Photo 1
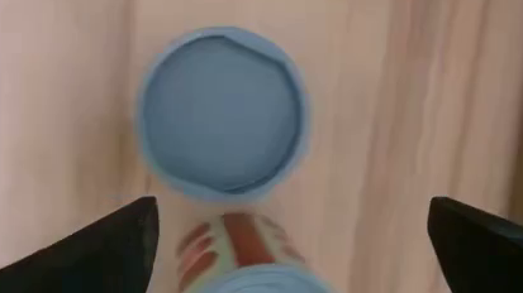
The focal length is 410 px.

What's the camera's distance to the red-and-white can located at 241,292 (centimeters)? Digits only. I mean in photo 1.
14
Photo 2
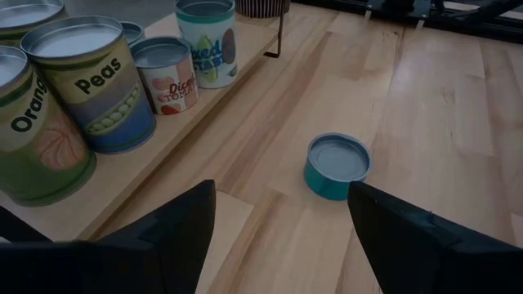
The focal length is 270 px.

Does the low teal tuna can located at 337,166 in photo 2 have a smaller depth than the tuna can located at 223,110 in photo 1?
No.
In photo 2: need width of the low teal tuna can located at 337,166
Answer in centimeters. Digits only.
6
